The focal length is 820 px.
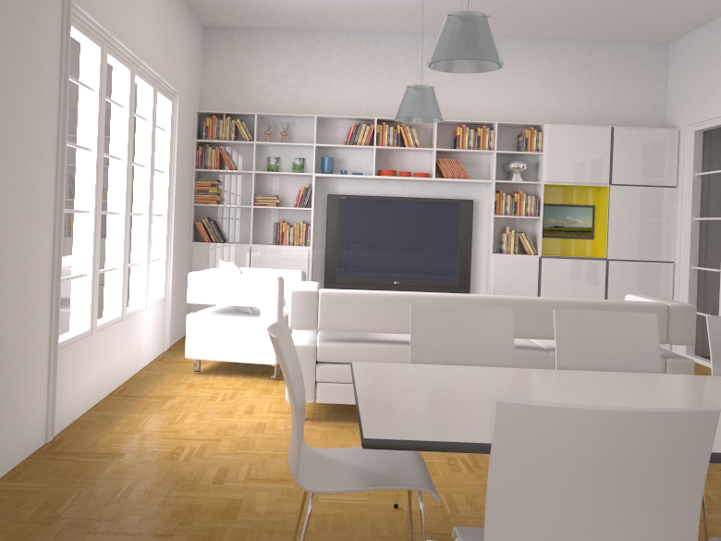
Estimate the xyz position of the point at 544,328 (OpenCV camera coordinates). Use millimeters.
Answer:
(1180, 370, 5351)

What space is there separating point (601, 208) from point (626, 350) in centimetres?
590

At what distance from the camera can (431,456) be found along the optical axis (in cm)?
469

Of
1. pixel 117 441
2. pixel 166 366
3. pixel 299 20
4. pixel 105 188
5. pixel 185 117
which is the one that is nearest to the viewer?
pixel 117 441

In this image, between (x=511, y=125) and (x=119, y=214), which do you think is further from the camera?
(x=511, y=125)

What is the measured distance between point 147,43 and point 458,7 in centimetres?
328

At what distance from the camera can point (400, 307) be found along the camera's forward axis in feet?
17.4

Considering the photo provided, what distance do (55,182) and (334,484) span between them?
270 cm

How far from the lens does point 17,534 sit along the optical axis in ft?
10.7

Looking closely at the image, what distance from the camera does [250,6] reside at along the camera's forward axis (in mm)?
8292

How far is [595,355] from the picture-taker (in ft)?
12.5

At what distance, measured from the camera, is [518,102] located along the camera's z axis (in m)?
9.45

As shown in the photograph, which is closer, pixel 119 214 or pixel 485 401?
pixel 485 401

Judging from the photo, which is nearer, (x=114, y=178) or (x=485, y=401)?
(x=485, y=401)

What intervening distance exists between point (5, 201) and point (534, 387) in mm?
2538

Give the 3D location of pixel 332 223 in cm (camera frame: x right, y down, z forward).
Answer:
(-32, -54, 928)

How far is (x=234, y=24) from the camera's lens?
911 cm

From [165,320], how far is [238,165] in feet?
7.50

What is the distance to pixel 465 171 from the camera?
361 inches

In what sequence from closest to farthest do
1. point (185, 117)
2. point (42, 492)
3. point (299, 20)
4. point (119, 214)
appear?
point (42, 492)
point (119, 214)
point (185, 117)
point (299, 20)

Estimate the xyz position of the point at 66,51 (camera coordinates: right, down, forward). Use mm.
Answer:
(-1650, -1227, 4463)

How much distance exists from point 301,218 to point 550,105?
10.3ft

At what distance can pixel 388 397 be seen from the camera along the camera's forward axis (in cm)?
273
